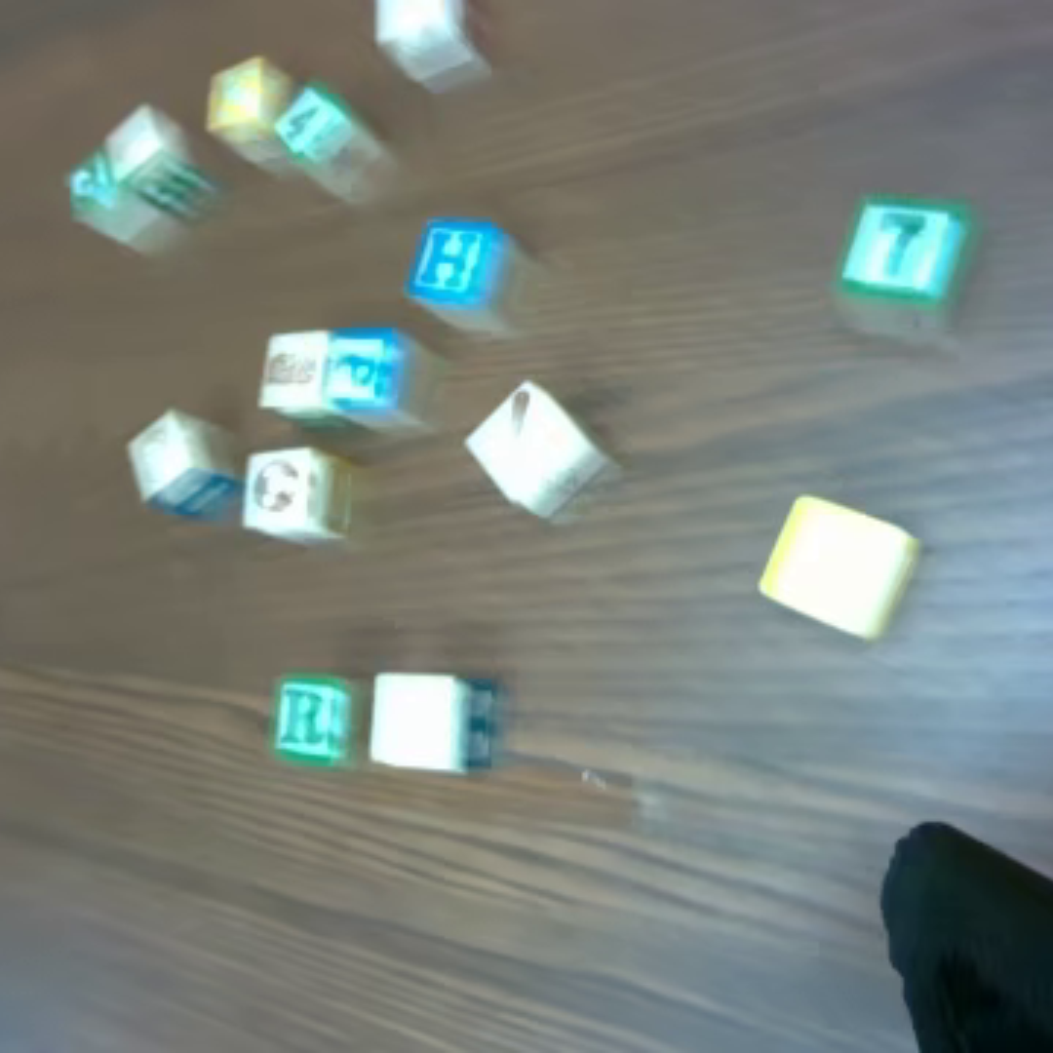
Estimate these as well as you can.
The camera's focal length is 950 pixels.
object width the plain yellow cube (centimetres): 3.4
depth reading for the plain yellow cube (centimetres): 25.2
